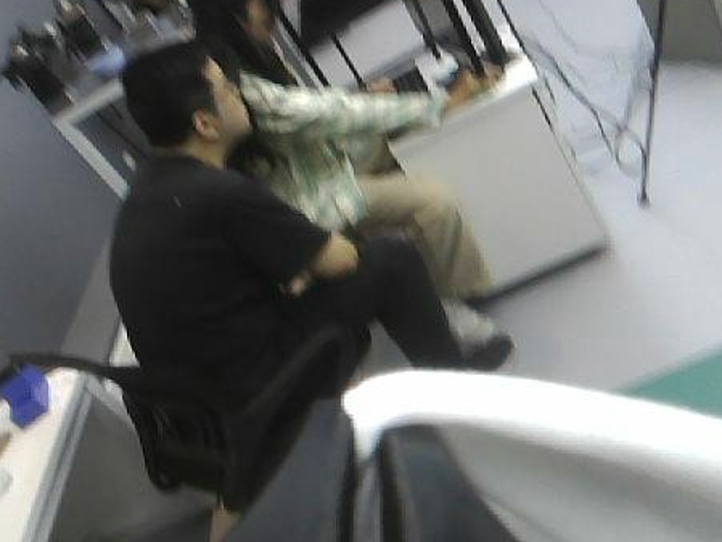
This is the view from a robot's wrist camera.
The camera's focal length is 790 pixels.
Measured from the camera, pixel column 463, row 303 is 91 in away.
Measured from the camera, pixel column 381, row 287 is 73 in away.
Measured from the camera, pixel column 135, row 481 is 93 in away.
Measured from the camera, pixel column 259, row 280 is 67 in away.
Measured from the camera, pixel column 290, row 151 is 86 in away.
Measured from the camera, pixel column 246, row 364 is 67 in away.
